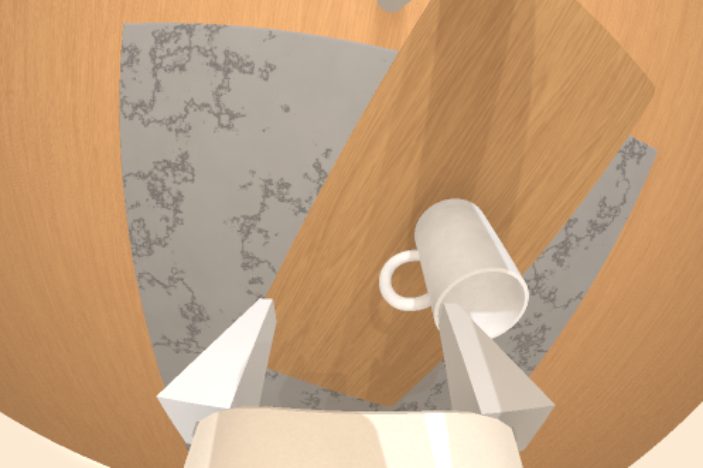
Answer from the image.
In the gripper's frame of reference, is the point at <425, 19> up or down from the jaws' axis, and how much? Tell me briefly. Moving 12.2 cm up aligns it.
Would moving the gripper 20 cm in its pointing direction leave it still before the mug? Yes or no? No
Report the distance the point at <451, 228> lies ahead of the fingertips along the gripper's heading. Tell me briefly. Approx. 13.6 cm.
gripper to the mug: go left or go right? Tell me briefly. The mug? right.
